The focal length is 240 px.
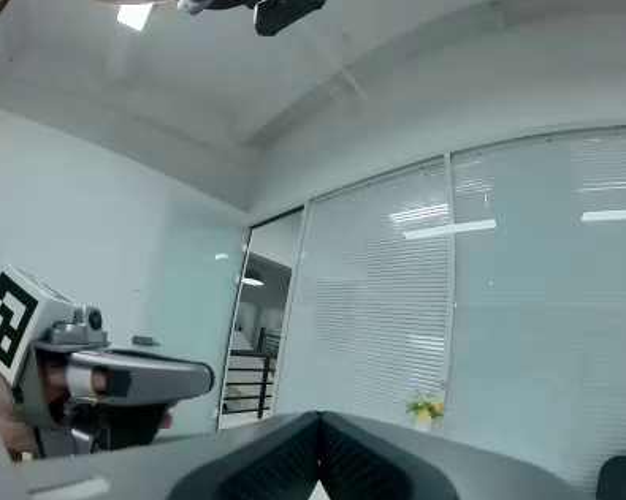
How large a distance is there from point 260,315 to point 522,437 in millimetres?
2575

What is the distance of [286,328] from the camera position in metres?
1.621

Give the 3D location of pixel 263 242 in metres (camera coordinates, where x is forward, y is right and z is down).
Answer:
(2.677, -0.550, -0.087)

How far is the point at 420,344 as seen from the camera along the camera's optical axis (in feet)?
3.148

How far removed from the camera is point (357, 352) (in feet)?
3.826

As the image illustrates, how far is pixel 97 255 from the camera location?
5.368 feet

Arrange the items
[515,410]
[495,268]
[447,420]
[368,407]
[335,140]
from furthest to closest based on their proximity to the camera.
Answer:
[335,140]
[368,407]
[495,268]
[447,420]
[515,410]

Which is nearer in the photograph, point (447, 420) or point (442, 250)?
point (447, 420)

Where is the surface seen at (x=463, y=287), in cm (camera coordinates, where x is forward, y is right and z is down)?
(92.9, 65.8, 14.3)

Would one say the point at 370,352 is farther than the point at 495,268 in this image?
Yes

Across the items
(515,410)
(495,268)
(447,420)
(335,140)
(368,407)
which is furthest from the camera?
(335,140)

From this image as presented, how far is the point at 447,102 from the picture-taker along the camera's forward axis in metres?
1.345

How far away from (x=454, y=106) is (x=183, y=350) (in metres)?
2.784

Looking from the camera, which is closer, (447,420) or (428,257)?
(447,420)

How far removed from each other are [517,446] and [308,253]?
5.317 feet

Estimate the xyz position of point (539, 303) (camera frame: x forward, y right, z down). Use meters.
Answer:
(0.682, 0.861, 0.162)

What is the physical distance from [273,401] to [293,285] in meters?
0.849

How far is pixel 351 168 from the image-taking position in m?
1.738

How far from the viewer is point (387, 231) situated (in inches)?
53.14

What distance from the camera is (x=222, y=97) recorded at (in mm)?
2455

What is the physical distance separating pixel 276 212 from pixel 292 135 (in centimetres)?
107.5

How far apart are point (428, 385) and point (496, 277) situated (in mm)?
545

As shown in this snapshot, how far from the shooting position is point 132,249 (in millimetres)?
1838
